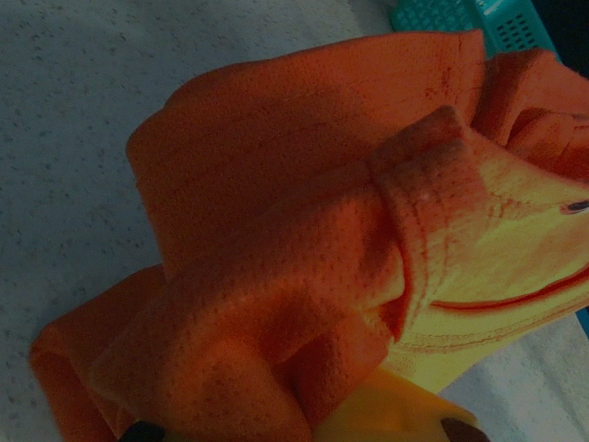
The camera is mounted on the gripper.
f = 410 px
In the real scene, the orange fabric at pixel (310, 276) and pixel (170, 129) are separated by 4.4 centimetres, point to point.
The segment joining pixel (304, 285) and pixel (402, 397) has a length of 2.7 centimetres.
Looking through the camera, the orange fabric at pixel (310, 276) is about 6.0 centimetres away.
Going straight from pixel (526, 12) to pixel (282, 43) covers 43.5 centimetres.
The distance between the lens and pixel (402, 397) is 6.8 centimetres.
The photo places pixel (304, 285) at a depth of 6.0 centimetres.
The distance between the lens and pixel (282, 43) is 36.1 centimetres.
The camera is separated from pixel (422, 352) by 12.0 centimetres.
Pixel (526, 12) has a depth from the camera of 58.2 centimetres.
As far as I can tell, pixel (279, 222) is 6.2 centimetres from the camera.
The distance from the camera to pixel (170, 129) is 8.2 centimetres.
